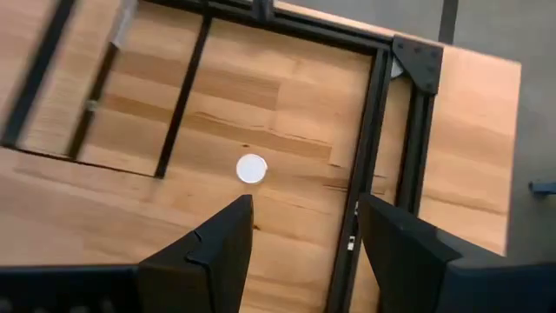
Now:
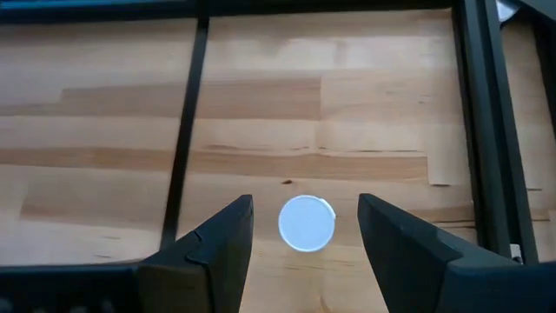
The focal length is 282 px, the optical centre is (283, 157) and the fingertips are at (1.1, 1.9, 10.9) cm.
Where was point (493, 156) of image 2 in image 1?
[364, 154]
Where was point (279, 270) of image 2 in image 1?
[230, 194]
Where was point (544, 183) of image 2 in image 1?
[390, 174]
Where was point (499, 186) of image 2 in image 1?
[362, 171]
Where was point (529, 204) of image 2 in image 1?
[372, 183]
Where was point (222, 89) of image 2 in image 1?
[213, 74]
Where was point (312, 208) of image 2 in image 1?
[255, 162]
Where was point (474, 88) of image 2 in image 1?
[367, 113]
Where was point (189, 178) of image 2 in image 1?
[181, 131]
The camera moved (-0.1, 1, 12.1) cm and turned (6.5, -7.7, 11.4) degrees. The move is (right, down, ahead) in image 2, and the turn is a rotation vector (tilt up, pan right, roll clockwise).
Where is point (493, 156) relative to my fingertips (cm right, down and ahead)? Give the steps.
Match in image 1: (364, 154)
Lens distortion: small
Corrected for the turn = (364, 154) rotated by (-6.5, 7.7, -11.4) degrees = (408, 166)
Parallax in x = 408 - 493 = -85 px
Pixels from centre = 408 - 283 = 125 px
Depth = (focal length * move right - pixels from centre * move ahead) / parallax = (282 * (-0.1) - 125 * 12.1) / (-85) = (-28.2 - 1512.5) / (-85) = -1540.7 / (-85) = 18.1 cm
Right of the camera = (x - centre x) * depth / focal length = (493 - 283) * 18.1 / 282 = 13.5 cm
Down from the camera = (y - centre y) * depth / focal length = (156 - 157) * 18.1 / 282 = -0.1 cm
Offset = (right, down, depth) - fingertips = (13.5, -0.1, 18.1) - (1.1, 1.9, 10.9) = (12.4, -2.0, 7.2) cm
Would the fingertips close on that exact spot? no
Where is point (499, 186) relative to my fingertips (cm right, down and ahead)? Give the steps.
Match in image 1: (362, 171)
Lens distortion: small
Corrected for the turn = (362, 171) rotated by (-6.5, 7.7, -11.4) degrees = (410, 184)
Parallax in x = 410 - 499 = -89 px
Pixels from centre = 410 - 283 = 127 px
Depth = (focal length * move right - pixels from centre * move ahead) / parallax = (282 * (-0.1) - 127 * 12.1) / (-89) = (-28.2 - 1536.7) / (-89) = -1564.9 / (-89) = 17.6 cm
Right of the camera: about 13.7 cm
Down from the camera: about 1.8 cm
Offset = (right, down, depth) - fingertips = (13.7, 1.8, 17.6) - (1.1, 1.9, 10.9) = (12.6, -0.1, 6.7) cm
Would the fingertips close on that exact spot? no
